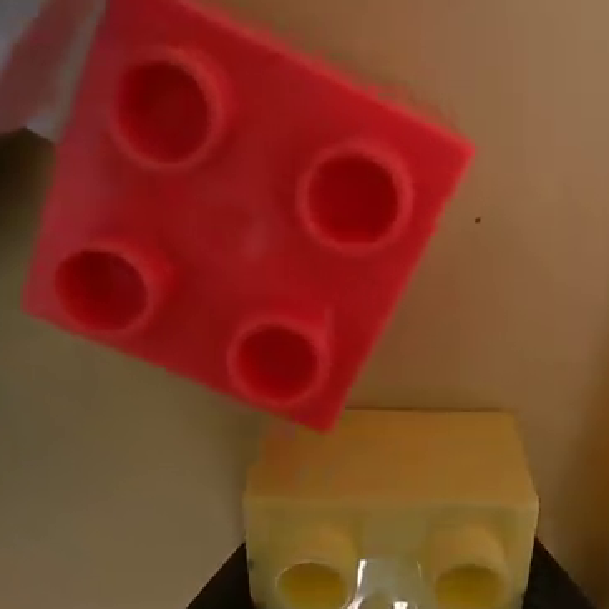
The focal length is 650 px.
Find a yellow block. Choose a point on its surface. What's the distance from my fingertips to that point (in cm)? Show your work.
Where the fingertips would meet: pixel (385, 573), depth ≈ 9.5 cm
Yellow block: pixel (392, 523), depth ≈ 7.1 cm
Ahead = object depth - fingertip depth = 7.1 - 9.5 = -2.4 cm
Right of the fingertips ≈ 0.1 cm
Down from the fingertips ≈ -1.4 cm
Total distance = √(ahead² + right² + down²) = √((-2.4)² + 0.1² + (-1.4)²) = 2.8 cm
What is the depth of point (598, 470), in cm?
9.0
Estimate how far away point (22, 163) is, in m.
0.07
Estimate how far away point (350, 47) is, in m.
0.07
